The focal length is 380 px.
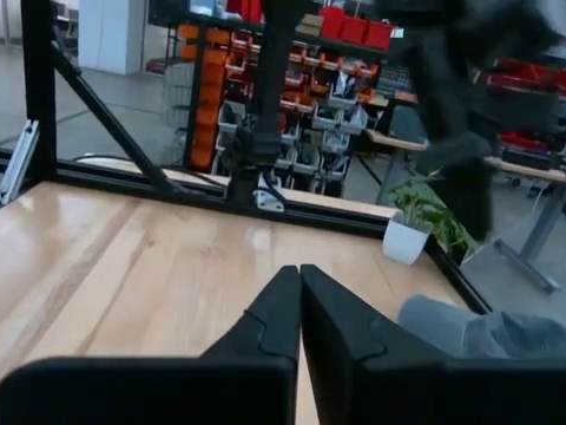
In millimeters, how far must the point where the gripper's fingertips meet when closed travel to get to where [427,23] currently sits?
369

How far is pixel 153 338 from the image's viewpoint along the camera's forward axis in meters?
0.391

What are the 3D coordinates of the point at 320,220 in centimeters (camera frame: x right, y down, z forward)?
(6.9, 1.5, 72.2)

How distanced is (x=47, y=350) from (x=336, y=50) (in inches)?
83.33

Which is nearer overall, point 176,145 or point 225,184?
point 225,184

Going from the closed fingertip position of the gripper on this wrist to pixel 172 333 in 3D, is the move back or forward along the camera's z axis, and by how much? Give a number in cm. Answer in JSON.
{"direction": "forward", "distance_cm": 29.3}

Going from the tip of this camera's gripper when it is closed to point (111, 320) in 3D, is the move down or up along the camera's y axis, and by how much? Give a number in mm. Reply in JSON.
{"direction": "down", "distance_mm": 99}

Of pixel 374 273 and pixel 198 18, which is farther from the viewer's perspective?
pixel 198 18

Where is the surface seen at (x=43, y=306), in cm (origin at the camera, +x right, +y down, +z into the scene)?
(-26.2, 10.2, 39.3)

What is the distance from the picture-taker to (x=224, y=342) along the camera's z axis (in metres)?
0.063

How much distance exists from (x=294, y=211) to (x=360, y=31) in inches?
68.73

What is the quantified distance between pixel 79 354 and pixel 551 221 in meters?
3.174

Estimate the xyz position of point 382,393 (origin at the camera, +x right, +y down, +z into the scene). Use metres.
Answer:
(0.013, 0.023, 0.049)

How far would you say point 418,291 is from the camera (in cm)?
59.6

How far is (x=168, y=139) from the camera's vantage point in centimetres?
326.9

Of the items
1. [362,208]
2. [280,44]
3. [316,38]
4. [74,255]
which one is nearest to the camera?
[74,255]

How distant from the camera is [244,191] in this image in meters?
0.702

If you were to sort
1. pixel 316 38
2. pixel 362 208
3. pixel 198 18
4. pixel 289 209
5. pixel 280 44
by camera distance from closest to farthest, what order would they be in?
pixel 280 44
pixel 289 209
pixel 362 208
pixel 316 38
pixel 198 18

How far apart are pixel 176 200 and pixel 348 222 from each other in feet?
1.080

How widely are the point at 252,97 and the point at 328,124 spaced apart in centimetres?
167.4

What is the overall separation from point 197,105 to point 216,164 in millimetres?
456

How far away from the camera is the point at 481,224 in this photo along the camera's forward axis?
37.0 cm

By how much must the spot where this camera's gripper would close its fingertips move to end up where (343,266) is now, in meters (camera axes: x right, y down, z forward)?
(0.093, 0.067, 0.505)

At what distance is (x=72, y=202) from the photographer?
0.612 meters

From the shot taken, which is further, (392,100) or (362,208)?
(392,100)

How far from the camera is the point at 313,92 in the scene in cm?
225.1

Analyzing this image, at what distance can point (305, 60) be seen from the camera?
214.9cm
